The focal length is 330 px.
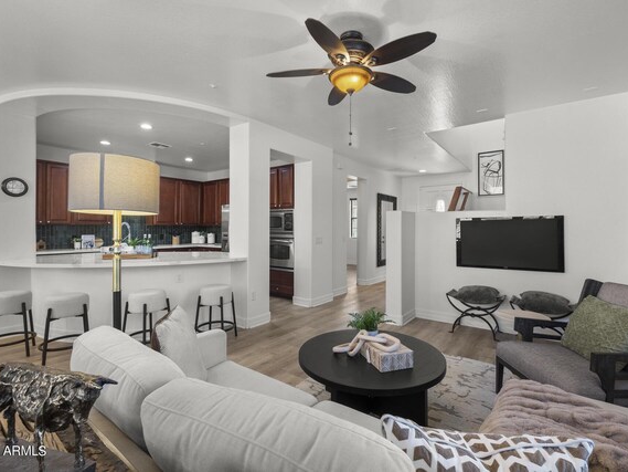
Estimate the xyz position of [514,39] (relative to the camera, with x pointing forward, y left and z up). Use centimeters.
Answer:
(238, -147, 144)

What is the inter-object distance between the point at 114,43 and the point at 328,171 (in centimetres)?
356

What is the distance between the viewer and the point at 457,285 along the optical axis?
436cm

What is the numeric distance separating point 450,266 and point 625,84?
2.55 metres

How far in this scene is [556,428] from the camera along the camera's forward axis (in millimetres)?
1225

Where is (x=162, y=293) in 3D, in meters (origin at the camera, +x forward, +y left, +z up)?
(3.50, 1.58, -0.60)

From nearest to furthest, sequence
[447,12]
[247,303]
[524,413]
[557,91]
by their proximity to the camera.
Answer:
1. [524,413]
2. [447,12]
3. [557,91]
4. [247,303]

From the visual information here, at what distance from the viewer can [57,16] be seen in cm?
222

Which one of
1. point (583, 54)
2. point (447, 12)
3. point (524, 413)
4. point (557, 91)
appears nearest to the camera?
point (524, 413)

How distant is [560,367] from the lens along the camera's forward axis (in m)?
1.93

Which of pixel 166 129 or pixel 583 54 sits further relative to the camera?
pixel 166 129

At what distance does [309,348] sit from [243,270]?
7.29ft

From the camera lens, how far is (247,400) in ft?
2.54

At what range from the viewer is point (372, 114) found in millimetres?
3976

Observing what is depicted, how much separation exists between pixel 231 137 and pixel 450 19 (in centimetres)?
293

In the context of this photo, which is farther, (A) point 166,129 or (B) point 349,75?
(A) point 166,129

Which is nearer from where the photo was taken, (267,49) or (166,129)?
(267,49)

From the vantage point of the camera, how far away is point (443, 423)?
208cm

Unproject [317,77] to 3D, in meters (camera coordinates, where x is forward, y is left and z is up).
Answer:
(2.99, -0.03, 1.43)

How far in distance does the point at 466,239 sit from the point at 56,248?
6728mm

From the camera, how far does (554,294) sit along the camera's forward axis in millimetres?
3561

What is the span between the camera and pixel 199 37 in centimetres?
243

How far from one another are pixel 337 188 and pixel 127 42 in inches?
163
